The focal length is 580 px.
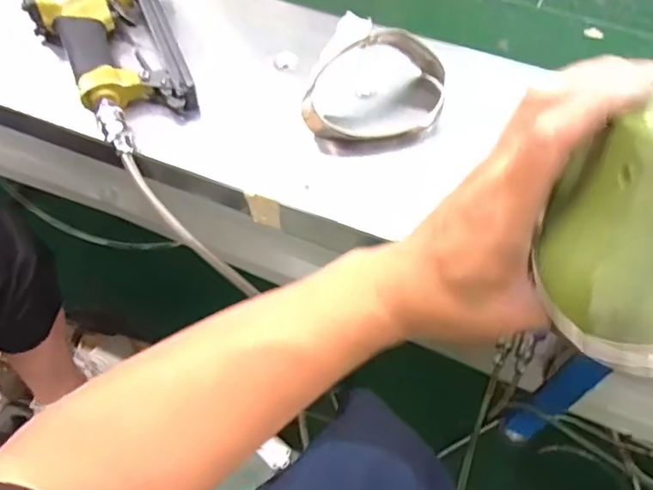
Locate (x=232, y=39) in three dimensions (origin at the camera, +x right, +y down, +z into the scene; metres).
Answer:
(-0.099, -0.216, 0.605)

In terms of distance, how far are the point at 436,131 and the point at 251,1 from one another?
251 millimetres

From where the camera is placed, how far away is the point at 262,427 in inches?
12.39

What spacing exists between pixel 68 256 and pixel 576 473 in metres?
1.06

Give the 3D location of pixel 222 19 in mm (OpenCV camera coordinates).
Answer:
(-111, -241, 614)

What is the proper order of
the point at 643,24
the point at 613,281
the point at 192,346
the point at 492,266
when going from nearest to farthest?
1. the point at 613,281
2. the point at 492,266
3. the point at 192,346
4. the point at 643,24

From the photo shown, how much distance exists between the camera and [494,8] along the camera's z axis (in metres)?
0.70

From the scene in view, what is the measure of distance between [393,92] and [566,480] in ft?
2.75

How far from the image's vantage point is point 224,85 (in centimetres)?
58.4

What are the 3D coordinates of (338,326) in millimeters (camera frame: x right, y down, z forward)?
(6, 42, 295)

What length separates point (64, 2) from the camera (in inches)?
22.61

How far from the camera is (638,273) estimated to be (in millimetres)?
205

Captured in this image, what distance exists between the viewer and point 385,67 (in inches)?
22.40

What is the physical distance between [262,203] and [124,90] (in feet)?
0.56

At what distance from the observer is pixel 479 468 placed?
111.0 cm

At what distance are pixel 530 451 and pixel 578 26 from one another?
30.22 inches

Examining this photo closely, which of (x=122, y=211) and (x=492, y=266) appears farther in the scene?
(x=122, y=211)

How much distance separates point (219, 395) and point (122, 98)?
355 mm

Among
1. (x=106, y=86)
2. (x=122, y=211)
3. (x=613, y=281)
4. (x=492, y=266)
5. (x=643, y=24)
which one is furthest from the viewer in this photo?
(x=122, y=211)

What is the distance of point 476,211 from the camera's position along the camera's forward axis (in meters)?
0.27

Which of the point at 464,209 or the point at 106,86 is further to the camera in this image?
the point at 106,86

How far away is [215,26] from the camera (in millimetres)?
611

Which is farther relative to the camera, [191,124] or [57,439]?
[191,124]
